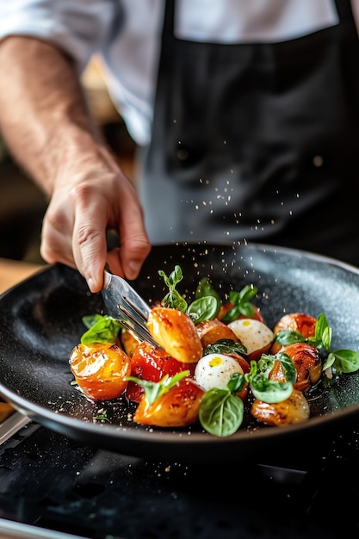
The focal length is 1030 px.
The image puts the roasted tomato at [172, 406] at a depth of 27in.
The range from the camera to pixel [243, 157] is 43in.
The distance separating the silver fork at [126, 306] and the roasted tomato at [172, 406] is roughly 5in.
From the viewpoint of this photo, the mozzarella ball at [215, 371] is 29in away.
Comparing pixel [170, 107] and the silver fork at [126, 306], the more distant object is pixel [170, 107].
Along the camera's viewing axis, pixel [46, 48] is 41in out.
